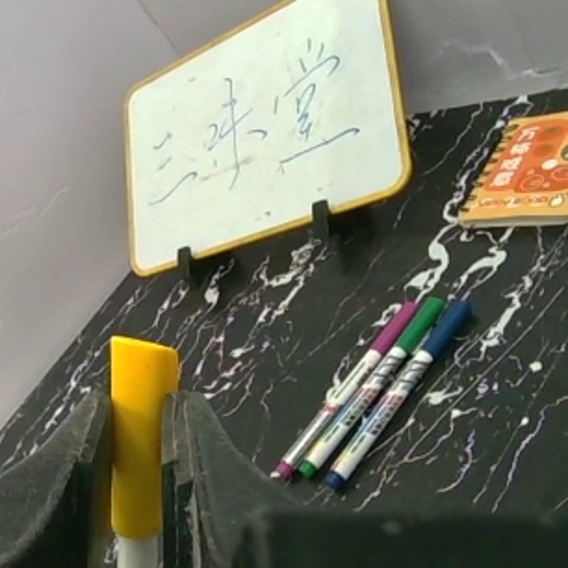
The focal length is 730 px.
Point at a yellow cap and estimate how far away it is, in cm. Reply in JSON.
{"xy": [143, 366], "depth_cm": 14.5}
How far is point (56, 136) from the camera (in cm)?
79.0
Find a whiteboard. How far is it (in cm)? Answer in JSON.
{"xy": [279, 119], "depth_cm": 63.6}
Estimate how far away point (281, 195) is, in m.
0.62
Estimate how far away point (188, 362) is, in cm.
61.7
